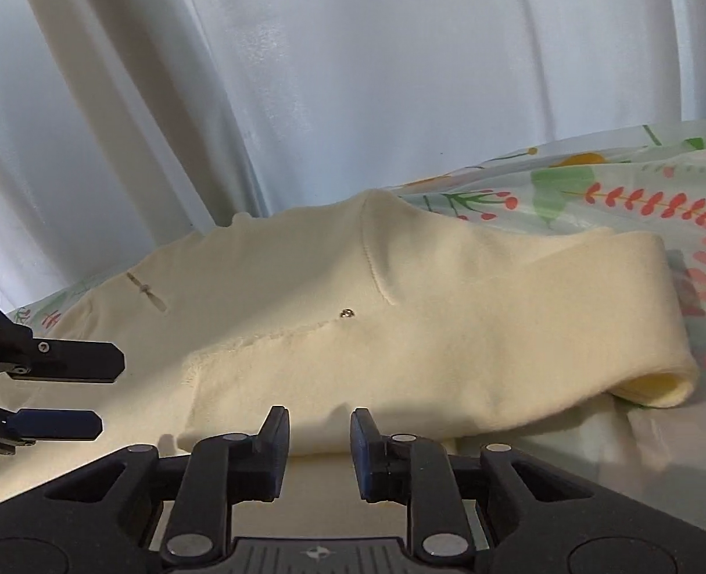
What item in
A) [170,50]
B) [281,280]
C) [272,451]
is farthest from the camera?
[170,50]

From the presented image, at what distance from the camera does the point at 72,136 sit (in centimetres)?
40.9

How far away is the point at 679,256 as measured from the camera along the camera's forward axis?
227mm

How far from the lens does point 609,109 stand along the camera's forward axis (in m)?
0.393

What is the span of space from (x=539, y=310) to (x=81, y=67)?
0.486m

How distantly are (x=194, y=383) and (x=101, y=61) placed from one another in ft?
1.186

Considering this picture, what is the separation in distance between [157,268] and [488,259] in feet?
1.109

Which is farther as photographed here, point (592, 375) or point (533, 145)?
point (533, 145)

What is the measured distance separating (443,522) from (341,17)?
0.430 meters

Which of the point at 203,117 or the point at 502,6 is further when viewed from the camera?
the point at 203,117

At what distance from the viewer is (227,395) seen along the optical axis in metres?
0.259

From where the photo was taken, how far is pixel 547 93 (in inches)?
15.90

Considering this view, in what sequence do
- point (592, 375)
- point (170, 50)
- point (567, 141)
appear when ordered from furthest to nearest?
point (567, 141)
point (170, 50)
point (592, 375)

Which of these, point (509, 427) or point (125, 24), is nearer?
point (509, 427)

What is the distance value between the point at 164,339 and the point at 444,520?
1.055 feet

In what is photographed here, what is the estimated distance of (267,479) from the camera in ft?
0.282

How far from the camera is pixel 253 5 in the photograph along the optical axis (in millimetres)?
350

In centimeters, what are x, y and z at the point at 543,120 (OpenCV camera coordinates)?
(21.4, -18.7, 42.6)

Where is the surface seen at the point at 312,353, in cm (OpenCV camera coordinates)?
(-2.5, 4.1, 26.5)

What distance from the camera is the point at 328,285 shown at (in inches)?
12.37

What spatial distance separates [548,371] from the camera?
193 mm

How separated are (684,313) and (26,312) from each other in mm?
749

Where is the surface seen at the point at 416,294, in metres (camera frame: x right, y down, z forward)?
(0.041, 0.005, 0.277)
